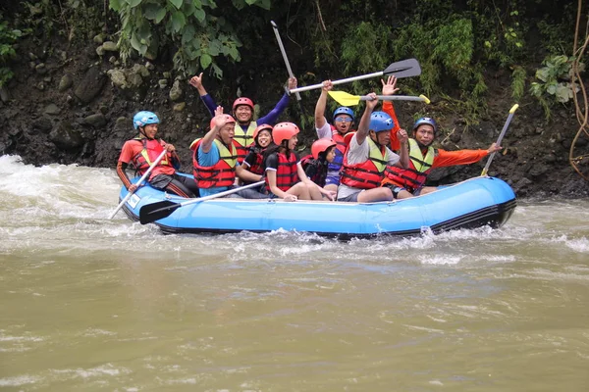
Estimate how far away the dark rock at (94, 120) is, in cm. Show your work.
Endpoints: (83, 123), (105, 117)
True span ≈ 35.7 cm
Apparent span = sqrt((105 - 83)^2 + (123 - 117)^2) = 23 px
Focal length ≈ 720 px
Depth = focal length * true span / apparent span = 720 * 35.7 / 23 = 1117.6 cm
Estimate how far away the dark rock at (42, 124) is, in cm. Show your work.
Endpoints: (35, 120), (52, 128)
True span ≈ 29.7 cm
Apparent span = sqrt((52 - 35)^2 + (128 - 120)^2) = 19 px
Depth = focal length * true span / apparent span = 720 * 29.7 / 19 = 1125.5 cm
